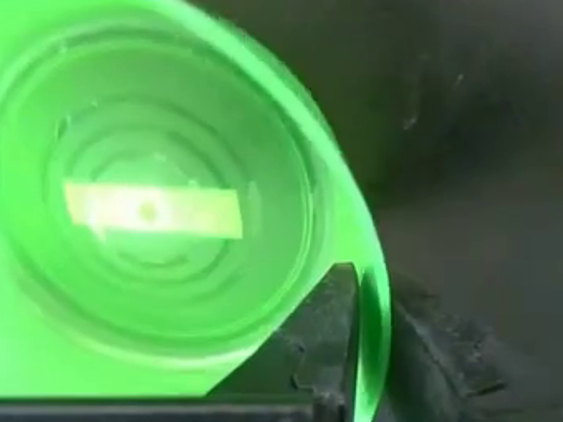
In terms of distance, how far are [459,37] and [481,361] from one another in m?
0.076

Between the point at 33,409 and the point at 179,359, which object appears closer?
the point at 33,409

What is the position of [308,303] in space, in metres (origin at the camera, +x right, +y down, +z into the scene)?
(0.004, 0.015, 0.085)

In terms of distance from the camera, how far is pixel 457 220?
13.3cm

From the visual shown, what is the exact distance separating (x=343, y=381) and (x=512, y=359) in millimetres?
22

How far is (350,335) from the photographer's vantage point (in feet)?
0.242

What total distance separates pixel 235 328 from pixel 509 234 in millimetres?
76

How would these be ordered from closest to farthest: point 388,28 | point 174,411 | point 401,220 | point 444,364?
point 174,411
point 444,364
point 388,28
point 401,220

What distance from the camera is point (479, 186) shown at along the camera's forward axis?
5.04 inches

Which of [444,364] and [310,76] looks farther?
[310,76]

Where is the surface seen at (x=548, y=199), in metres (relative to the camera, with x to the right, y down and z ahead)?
(0.065, -0.003, 0.126)

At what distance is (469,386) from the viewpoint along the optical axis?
59 mm

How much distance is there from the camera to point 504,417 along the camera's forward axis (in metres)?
0.047

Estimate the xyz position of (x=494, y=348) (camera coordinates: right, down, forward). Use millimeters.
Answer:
(28, 18, 68)

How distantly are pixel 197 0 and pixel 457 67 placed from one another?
0.060 m

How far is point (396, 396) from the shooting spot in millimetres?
82

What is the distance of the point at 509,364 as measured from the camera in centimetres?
6.4

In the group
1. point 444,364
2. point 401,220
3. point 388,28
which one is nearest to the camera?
point 444,364

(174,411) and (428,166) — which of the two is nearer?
(174,411)

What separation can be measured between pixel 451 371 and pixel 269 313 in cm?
8.6

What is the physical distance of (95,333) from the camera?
0.151m

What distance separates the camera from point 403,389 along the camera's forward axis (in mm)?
79

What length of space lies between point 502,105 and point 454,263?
4.3cm
